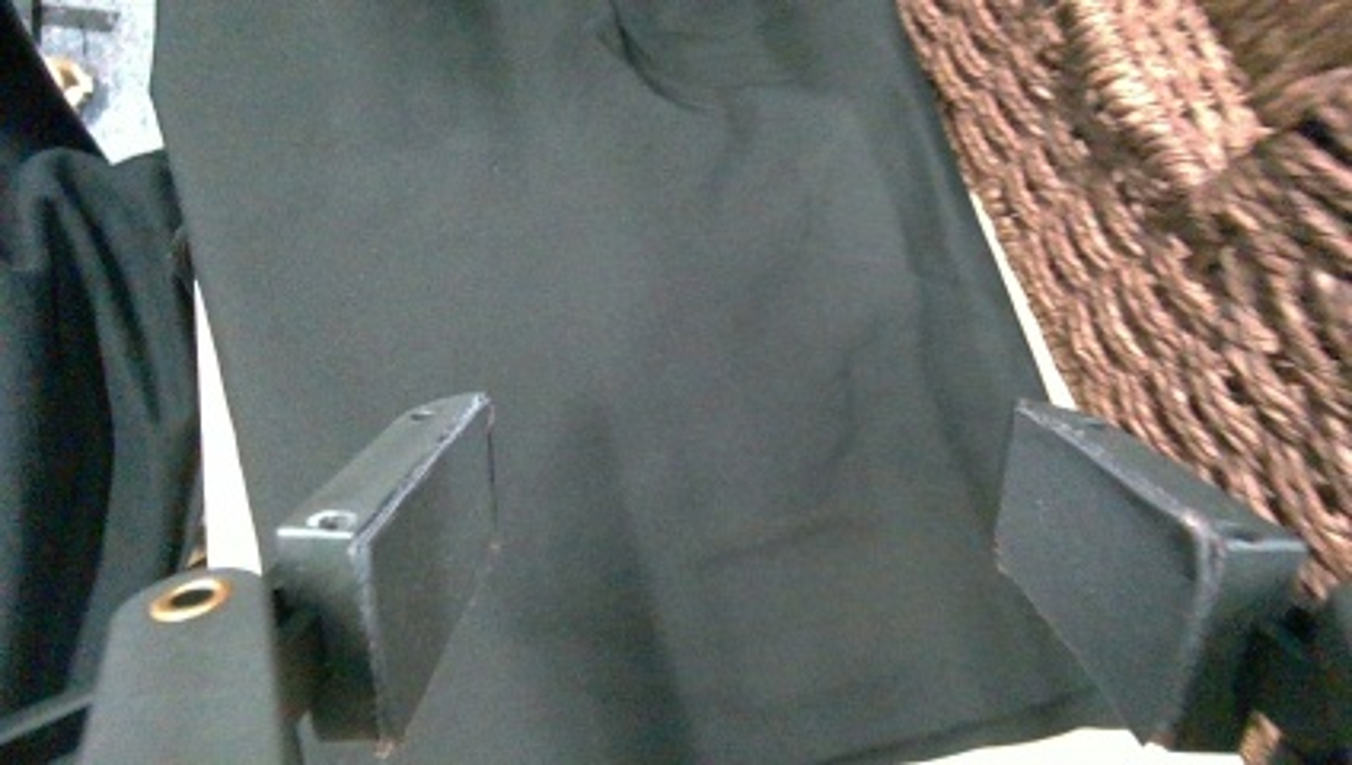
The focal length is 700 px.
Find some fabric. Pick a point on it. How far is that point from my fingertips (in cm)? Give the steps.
Where the fingertips would meet: at (729, 422), depth ≈ 11.2 cm
Fabric: at (604, 211), depth ≈ 17.9 cm
Forward = object depth − fingertip depth = 17.9 − 11.2 = 6.7 cm
Right of the fingertips ≈ -2.7 cm
Down from the fingertips ≈ -5.0 cm
Total distance = √(forward² + right² + down²) = √(6.7² + (-2.7)² + (-5.0)²) = 8.8 cm
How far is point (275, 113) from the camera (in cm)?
19.0
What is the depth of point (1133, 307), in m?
0.18
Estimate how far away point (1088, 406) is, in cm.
19.9
